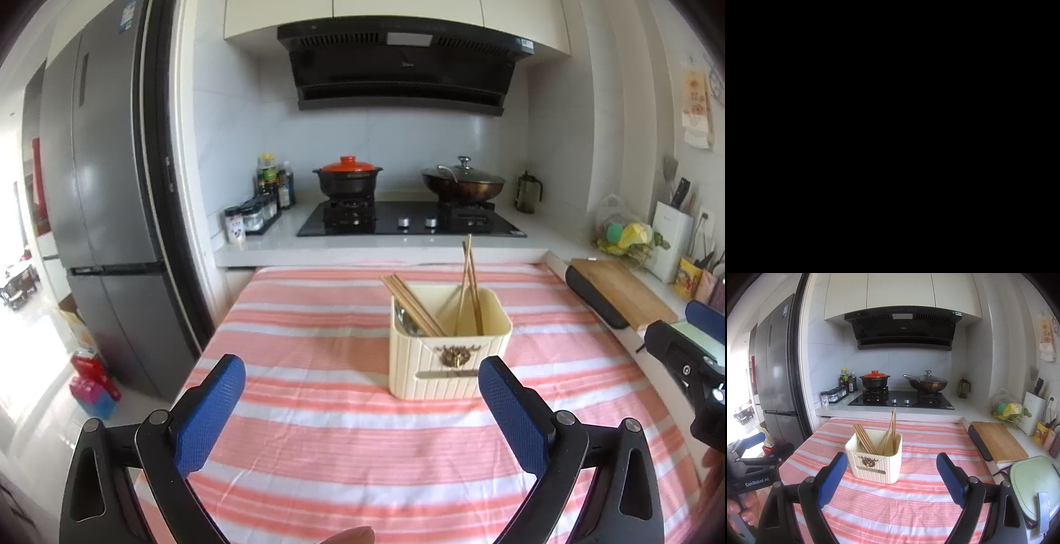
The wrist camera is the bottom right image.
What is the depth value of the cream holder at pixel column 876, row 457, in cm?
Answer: ~33.2 centimetres
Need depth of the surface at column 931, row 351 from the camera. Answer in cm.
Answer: ~108.2 centimetres
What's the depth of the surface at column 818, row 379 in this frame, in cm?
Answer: ~85.5 centimetres
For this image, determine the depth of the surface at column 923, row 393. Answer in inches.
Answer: ~37.0 inches
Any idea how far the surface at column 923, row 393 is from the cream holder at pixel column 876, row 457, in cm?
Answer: ~72.9 centimetres
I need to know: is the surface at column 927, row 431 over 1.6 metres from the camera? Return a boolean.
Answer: False
